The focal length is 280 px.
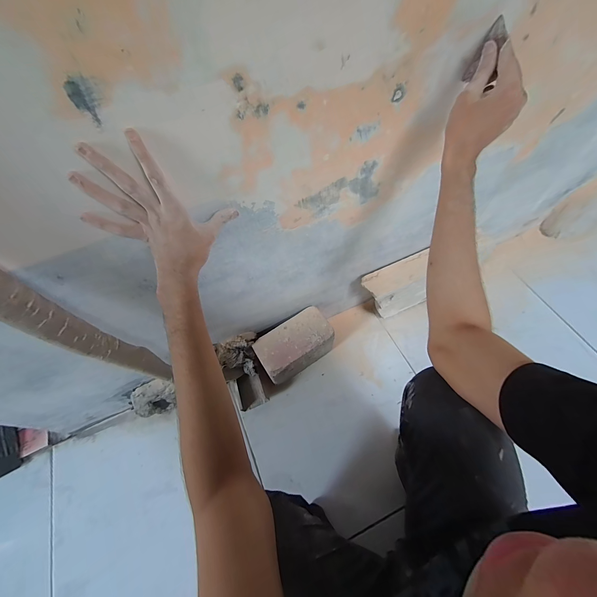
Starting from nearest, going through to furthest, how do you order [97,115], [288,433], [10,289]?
1. [97,115]
2. [10,289]
3. [288,433]

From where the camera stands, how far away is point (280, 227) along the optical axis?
475mm

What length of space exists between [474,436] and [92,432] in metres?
0.894

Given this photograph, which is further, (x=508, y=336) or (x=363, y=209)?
(x=508, y=336)

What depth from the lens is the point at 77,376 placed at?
541 mm

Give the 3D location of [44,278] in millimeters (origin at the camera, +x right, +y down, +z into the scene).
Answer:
(-341, -27, 369)

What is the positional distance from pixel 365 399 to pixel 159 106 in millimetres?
735

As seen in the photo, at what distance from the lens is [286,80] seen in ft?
0.996

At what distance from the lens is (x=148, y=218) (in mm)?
345

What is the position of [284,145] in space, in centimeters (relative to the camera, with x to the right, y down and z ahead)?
(-1.8, -20.3, 36.6)

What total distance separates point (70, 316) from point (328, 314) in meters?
0.599

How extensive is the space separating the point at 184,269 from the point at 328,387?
0.552 metres

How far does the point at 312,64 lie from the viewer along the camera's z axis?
11.96 inches

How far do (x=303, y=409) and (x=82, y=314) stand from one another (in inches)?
21.65

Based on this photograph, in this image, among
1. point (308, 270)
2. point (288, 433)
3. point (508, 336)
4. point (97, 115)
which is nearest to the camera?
point (97, 115)

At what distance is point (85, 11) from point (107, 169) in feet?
0.395

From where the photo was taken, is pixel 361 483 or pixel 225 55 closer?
pixel 225 55

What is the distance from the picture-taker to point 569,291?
0.908 meters

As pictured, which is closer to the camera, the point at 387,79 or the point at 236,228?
the point at 387,79

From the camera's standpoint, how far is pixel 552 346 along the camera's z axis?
30.97 inches

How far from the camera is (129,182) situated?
307 mm

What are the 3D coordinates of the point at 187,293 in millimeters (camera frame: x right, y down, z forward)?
(-137, -6, 342)

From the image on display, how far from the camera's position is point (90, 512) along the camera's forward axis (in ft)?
2.130
